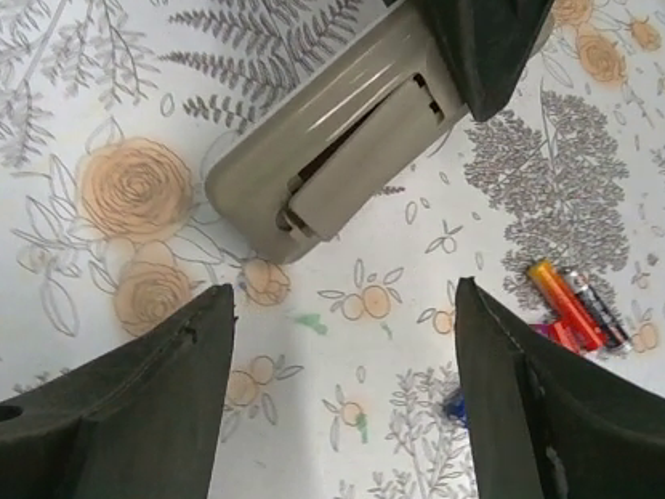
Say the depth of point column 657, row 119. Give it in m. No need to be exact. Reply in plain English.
Point column 657, row 119 lies at roughly 0.32 m from the camera.

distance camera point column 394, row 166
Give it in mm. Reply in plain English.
In camera coordinates, point column 394, row 166 has a depth of 209 mm.

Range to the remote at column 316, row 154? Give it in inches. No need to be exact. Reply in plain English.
The estimated depth of the remote at column 316, row 154 from the camera is 8 in.

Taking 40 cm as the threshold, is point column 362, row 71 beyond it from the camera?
No

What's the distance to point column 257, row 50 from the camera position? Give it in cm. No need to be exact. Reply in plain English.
The range from the camera to point column 257, row 50 is 26 cm.

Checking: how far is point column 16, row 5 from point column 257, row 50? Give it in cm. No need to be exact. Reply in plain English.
The distance separating point column 16, row 5 and point column 257, row 50 is roughly 9 cm.

